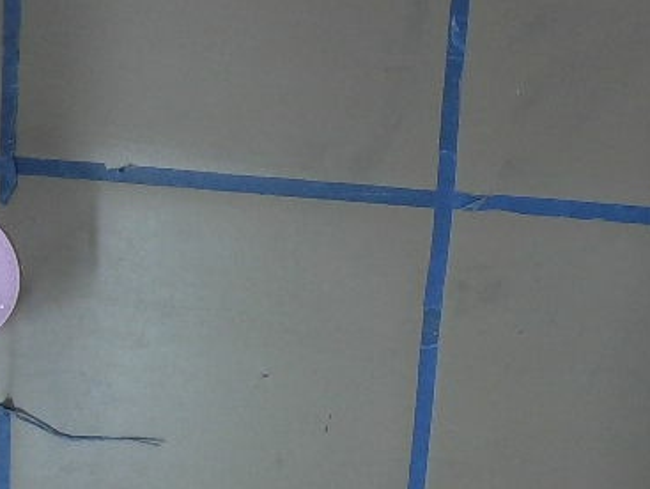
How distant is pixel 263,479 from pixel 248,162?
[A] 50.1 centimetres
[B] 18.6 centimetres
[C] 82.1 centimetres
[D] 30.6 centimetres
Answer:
B
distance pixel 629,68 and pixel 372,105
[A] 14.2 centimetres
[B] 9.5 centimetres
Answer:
A
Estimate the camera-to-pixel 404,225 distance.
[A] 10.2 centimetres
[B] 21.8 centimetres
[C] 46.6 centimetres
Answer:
C
